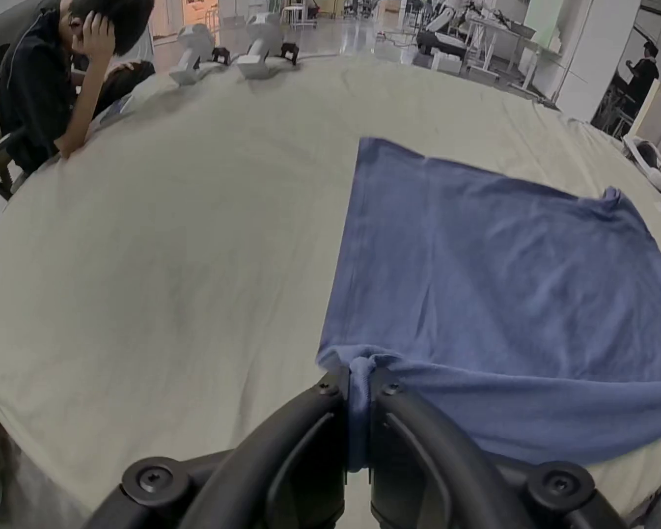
How far is the point at (283, 398) from me, looking through this camera? Answer in a sentence. The image puts the point at (283, 398) at a depth of 193 millimeters.
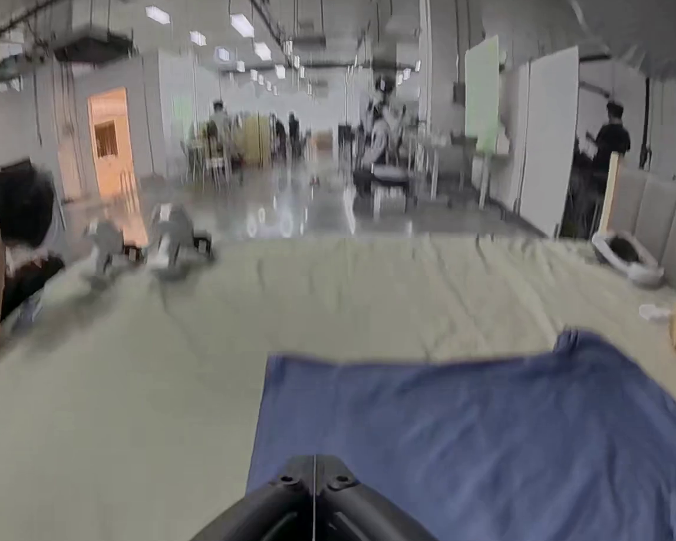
How far is the point at (132, 163) from me, looking through this camera? Answer in a sentence. The image puts the point at (132, 163) at a depth of 5936 millimeters.
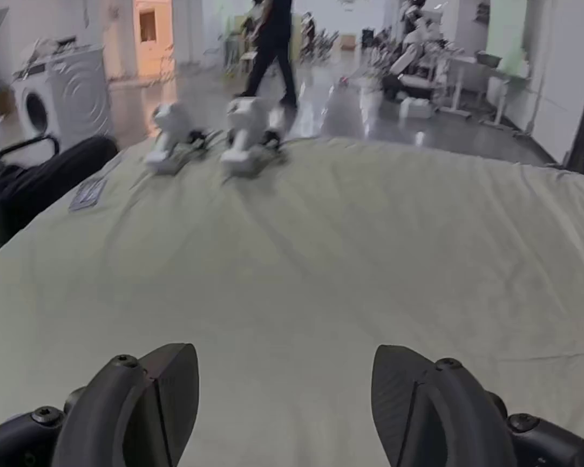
How far is the point at (211, 252) from me, looking through this camera? Answer in a sentence. The image puts the point at (211, 252) at a depth of 512 millimeters.
